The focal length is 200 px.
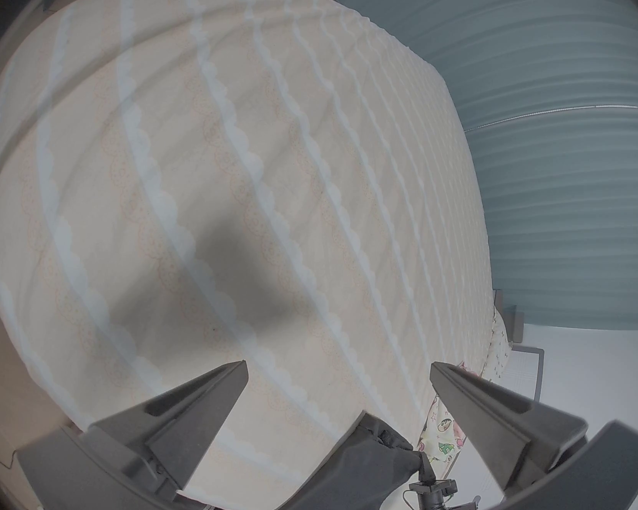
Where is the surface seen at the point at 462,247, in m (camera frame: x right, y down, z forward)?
(0.441, -0.031, 0.527)

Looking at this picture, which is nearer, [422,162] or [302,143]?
[302,143]

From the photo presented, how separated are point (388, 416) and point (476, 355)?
784 millimetres

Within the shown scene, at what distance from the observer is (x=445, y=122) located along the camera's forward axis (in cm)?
55.9

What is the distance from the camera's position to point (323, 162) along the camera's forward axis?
20.7 centimetres

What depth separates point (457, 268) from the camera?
48.4 cm

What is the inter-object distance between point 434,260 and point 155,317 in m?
0.438

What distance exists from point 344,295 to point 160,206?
18.7cm

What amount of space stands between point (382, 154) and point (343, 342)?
0.270m

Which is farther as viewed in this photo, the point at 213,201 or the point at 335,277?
the point at 335,277

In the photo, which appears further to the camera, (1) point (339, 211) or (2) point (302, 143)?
(1) point (339, 211)

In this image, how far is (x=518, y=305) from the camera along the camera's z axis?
3.973 feet

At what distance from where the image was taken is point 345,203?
0.224 m

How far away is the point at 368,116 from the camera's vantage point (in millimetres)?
264

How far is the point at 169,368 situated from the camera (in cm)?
11.1

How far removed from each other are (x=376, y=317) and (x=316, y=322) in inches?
3.88

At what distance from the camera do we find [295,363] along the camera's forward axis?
0.173 metres

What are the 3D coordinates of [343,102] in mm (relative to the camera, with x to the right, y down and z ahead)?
(28, -207, 232)

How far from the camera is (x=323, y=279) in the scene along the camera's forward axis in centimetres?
20.0

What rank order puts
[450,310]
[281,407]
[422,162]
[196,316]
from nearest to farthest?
[196,316]
[281,407]
[422,162]
[450,310]

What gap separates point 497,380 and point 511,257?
0.911 metres

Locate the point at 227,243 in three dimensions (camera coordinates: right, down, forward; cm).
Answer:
(-7.0, -0.9, 14.6)

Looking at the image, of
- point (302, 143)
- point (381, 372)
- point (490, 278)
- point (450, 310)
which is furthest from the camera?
point (490, 278)
